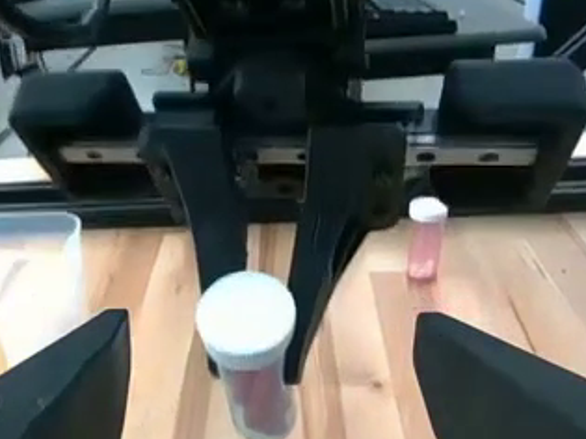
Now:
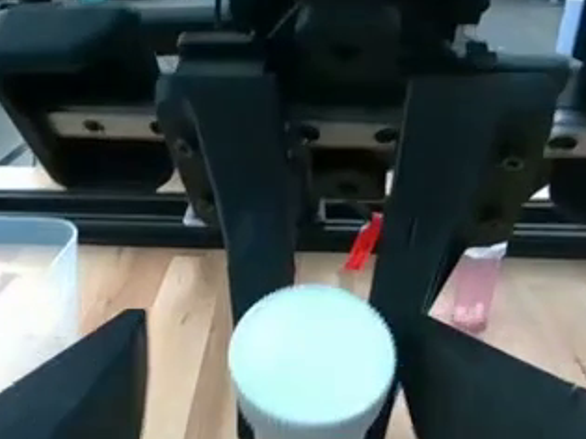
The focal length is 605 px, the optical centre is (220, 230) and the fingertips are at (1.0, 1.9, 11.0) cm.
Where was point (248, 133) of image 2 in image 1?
[205, 173]
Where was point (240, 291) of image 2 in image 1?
[206, 274]
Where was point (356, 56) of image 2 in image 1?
[276, 108]
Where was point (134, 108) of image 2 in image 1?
[123, 142]
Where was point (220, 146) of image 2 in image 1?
[186, 176]
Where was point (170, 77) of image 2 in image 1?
[149, 127]
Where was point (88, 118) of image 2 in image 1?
[89, 150]
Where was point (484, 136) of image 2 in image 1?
[362, 164]
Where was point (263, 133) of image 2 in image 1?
[215, 165]
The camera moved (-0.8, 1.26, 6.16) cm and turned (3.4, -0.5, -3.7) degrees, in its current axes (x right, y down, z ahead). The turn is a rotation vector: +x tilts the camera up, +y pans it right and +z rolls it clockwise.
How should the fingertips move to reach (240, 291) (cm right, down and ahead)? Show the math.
Same point in image 1: (206, 274)
Lens distortion: small
With the camera's turn undone = (206, 274) rotated by (-3.4, 0.5, 3.7) degrees = (207, 309)
Parallax in x = 207 - 240 = -33 px
Pixels from centre = 207 - 220 = -13 px
Depth = (focal length * move right - pixels from centre * move ahead) / parallax = (605 * (-0.8) - (-13) * 6.16) / (-33) = (-484 - (-80.08)) / (-33) = -403.92 / (-33) = 12.2 cm
Right of the camera = (x - centre x) * depth / focal length = (240 - 220) * 12.2 / 605 = 0.4 cm
Down from the camera = (y - centre y) * depth / focal length = (291 - 230) * 12.2 / 605 = 1.2 cm
From the fingertips = (right, down, depth) - fingertips = (0.4, 1.2, 12.2) - (1.0, 1.9, 11.0) = (-0.6, -0.7, 1.2) cm
Is that point where the fingertips would close? maybe
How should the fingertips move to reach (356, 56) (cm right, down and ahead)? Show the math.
Same point in image 1: (276, 108)
Lens distortion: small
With the camera's turn undone = (276, 108) rotated by (-3.4, 0.5, 3.7) degrees = (287, 149)
Parallax in y = 149 - 56 = 93 px
Pixels from centre = 149 - 230 = -81 px
Depth = (focal length * move down - pixels from centre * move ahead) / parallax = (605 * 1.26 - (-81) * 6.16) / 93 = (762.3 - (-498.96)) / 93 = 1261.26 / 93 = 13.6 cm
Right of the camera = (x - centre x) * depth / focal length = (356 - 220) * 13.6 / 605 = 3.1 cm
Down from the camera = (y - centre y) * depth / focal length = (56 - 230) * 13.6 / 605 = -3.9 cm
From the fingertips = (right, down, depth) - fingertips = (3.1, -3.9, 13.6) - (1.0, 1.9, 11.0) = (2.1, -5.8, 2.6) cm
Is that point where the fingertips would close? no
